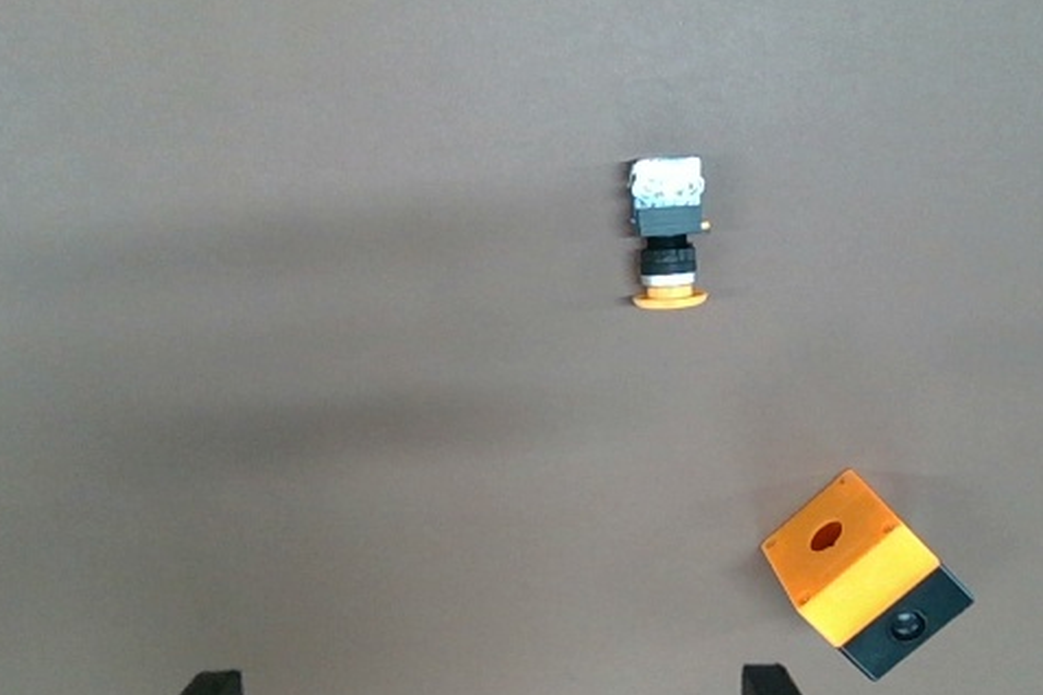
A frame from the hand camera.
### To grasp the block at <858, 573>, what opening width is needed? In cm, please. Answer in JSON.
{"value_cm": 9.5}

